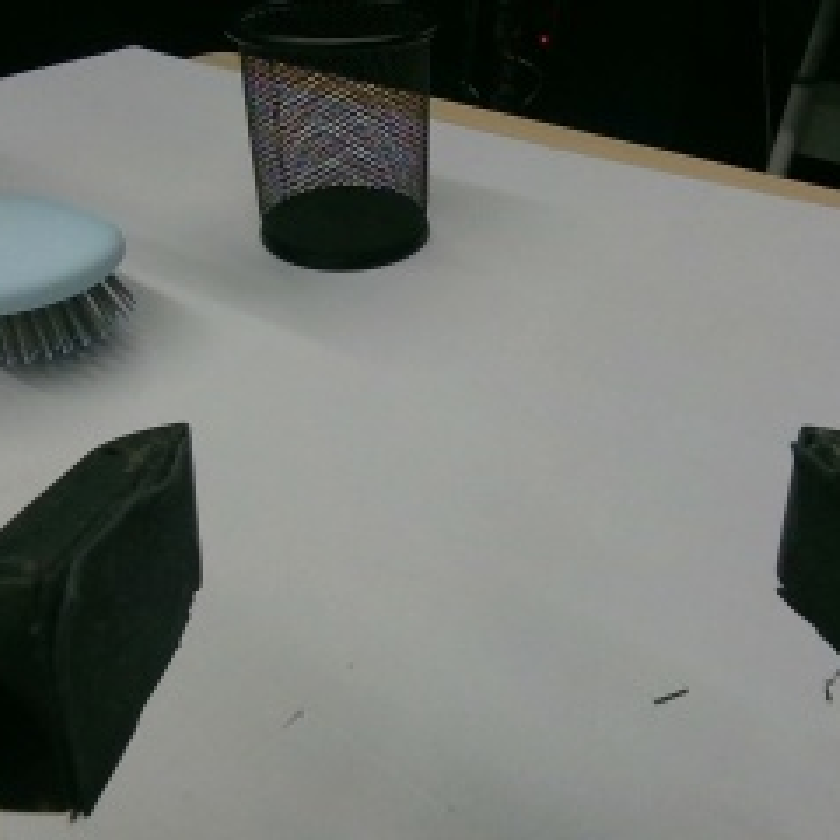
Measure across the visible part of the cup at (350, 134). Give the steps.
True size ≈ 7.7 cm
Edge pixels: (250, 134), (428, 134)
Apparent size = 428 - 250 = 178 px
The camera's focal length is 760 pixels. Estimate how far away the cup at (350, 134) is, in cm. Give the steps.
Depth = focal length × true size / apparent size = 760 × 7.7 / 178 = 32.9 cm
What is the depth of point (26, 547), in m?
0.066
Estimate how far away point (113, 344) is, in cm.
30.2
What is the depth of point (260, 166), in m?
0.338
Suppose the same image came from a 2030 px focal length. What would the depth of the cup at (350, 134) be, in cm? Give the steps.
Depth = focal length × true size / apparent size = 2030 × 7.7 / 178 = 87.8 cm
